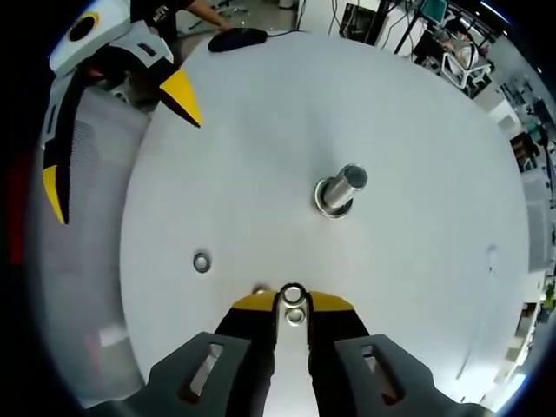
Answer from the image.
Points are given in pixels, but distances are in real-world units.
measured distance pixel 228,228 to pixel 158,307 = 122 millimeters
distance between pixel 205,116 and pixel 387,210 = 231 millimeters
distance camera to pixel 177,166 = 172 millimeters
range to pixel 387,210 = 169 millimeters
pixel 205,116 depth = 186 millimeters
